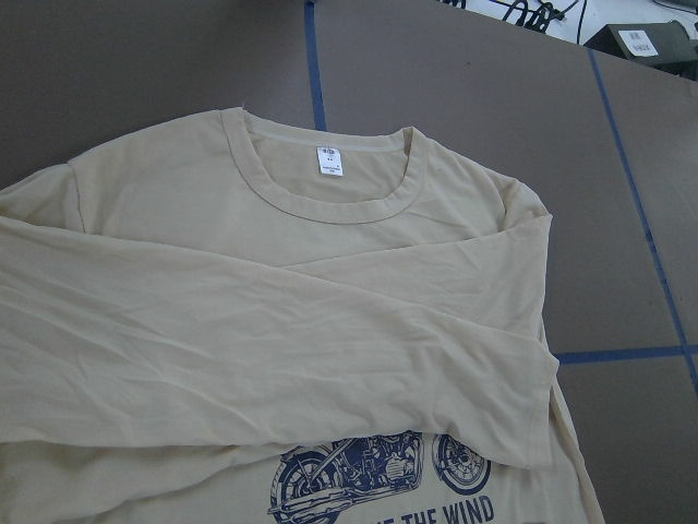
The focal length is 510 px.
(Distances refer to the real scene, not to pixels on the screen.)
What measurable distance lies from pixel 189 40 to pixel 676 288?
0.565 metres

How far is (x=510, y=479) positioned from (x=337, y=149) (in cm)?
30.2

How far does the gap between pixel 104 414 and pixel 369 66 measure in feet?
1.225

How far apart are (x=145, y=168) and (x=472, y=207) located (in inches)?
11.28

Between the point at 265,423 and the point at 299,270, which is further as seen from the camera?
the point at 299,270

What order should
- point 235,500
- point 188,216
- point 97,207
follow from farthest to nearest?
point 188,216 > point 97,207 > point 235,500

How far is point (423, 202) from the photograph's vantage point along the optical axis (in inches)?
17.87

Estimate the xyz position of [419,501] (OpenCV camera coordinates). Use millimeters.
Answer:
(49, 166, 356)

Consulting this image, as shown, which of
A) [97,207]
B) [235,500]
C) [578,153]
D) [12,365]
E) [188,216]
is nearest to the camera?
[12,365]

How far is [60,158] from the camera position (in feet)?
1.099

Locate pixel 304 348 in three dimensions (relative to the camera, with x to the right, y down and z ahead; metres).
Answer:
(-0.032, 0.059, 0.357)

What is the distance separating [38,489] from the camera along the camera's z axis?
0.265 metres

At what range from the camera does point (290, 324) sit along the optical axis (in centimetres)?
35.9

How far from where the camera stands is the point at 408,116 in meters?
0.485

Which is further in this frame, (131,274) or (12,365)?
(131,274)

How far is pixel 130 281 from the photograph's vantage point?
12.76 inches

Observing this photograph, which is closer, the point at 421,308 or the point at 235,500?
the point at 235,500

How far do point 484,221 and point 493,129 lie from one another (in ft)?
0.383

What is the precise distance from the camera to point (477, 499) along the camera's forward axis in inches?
14.80

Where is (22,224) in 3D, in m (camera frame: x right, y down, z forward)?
(-0.199, -0.025, 0.308)

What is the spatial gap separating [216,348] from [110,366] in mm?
63

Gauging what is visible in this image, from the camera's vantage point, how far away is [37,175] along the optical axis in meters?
0.323

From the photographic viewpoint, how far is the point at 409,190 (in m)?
0.452
